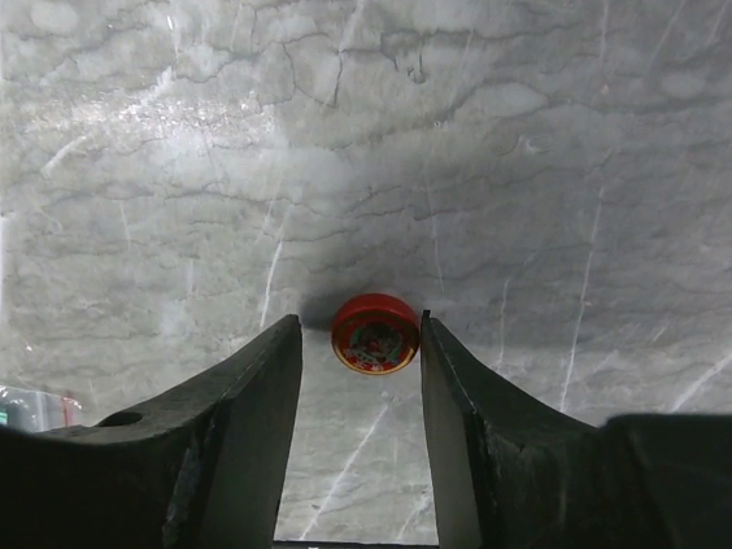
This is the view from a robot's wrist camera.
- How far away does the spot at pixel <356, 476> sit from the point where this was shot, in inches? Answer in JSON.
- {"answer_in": 7.7}
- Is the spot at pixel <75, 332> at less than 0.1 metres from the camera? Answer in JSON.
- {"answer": false}
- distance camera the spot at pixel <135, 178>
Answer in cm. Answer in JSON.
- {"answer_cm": 13.3}
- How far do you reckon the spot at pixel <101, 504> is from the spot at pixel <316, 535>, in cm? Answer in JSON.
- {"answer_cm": 19.1}
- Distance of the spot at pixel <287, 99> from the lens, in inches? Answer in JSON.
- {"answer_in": 4.7}
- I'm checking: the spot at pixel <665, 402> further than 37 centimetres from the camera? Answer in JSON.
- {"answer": false}
